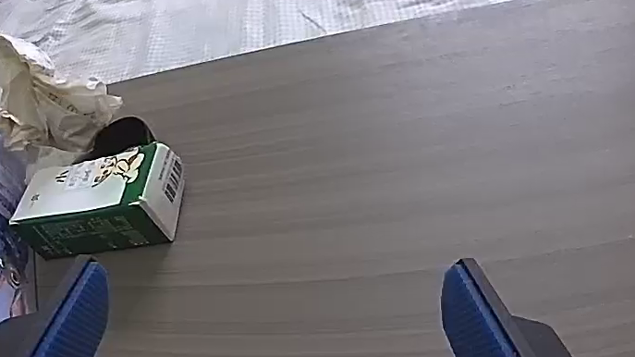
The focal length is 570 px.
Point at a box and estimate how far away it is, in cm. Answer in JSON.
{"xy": [114, 203], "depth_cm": 23.3}
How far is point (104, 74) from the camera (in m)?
0.574
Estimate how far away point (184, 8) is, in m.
0.612
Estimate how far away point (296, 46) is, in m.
0.317
